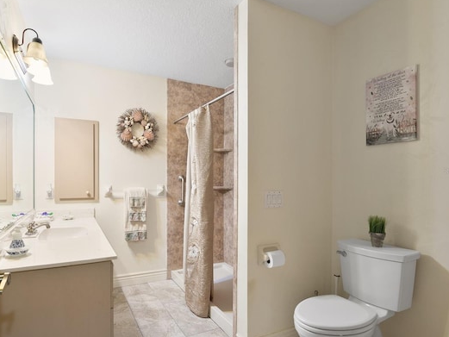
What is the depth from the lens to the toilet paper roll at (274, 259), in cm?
175.7
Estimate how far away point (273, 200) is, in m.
1.854
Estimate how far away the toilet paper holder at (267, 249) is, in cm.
179.8
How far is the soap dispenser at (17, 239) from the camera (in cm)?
140.6
